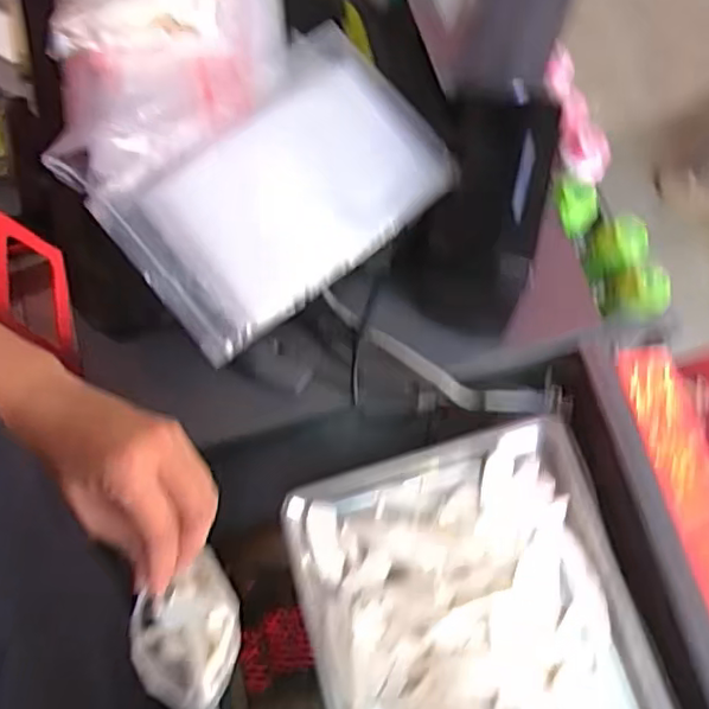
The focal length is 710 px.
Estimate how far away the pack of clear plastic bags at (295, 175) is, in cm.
56.9
